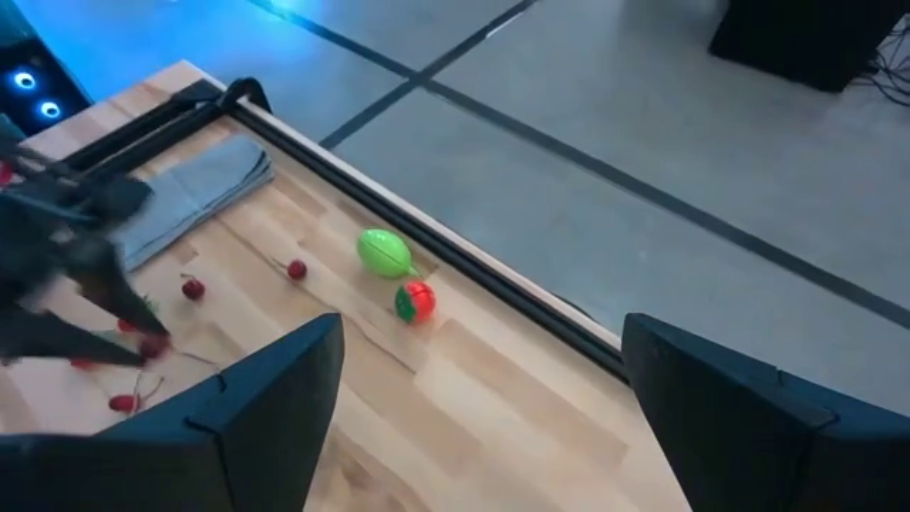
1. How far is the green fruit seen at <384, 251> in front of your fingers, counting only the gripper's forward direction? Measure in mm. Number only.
403
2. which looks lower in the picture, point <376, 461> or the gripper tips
point <376, 461>
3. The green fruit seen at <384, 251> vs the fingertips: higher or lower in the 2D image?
higher
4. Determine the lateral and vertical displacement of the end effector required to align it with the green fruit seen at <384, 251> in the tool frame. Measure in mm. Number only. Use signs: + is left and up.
(+89, -128)
